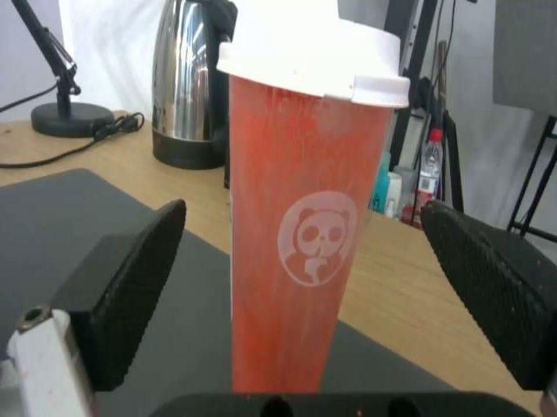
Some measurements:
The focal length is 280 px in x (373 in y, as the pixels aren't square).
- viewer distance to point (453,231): 11 cm
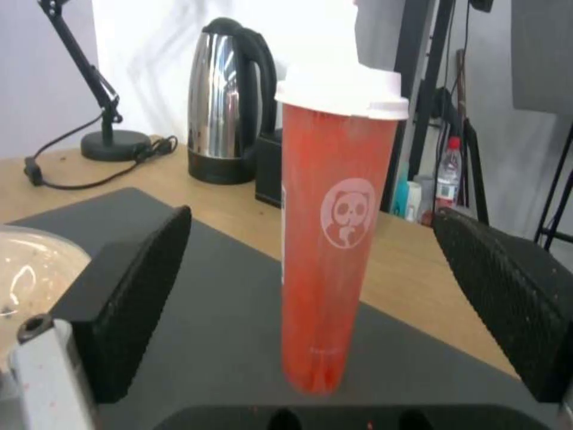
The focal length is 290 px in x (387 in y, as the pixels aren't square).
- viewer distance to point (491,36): 204 cm
